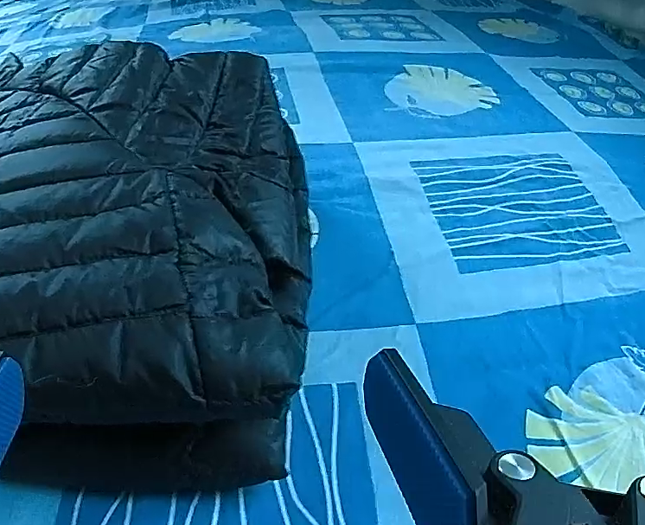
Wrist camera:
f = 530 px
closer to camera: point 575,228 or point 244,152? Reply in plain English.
The closer one is point 244,152.
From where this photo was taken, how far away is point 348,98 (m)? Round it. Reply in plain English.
Roughly 0.55m from the viewpoint.
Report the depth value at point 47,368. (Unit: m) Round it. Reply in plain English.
Estimated at 0.18m.
